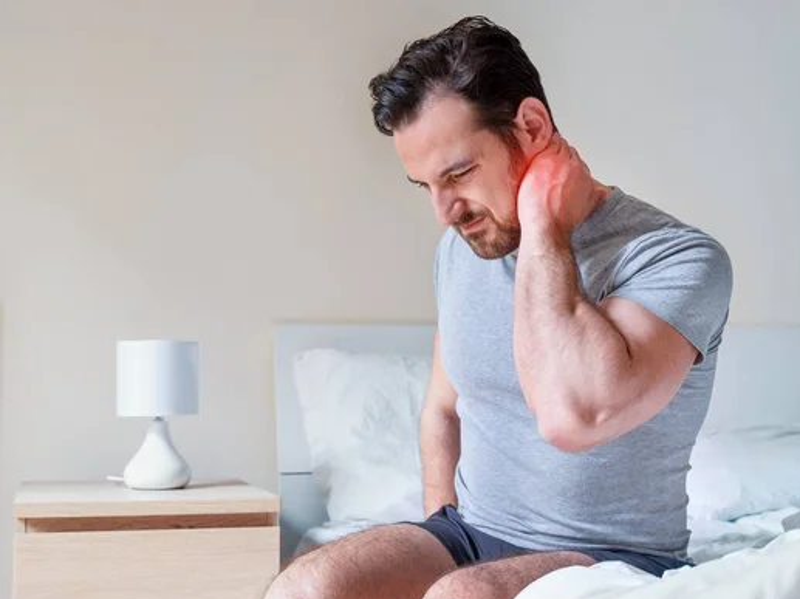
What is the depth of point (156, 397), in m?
2.877
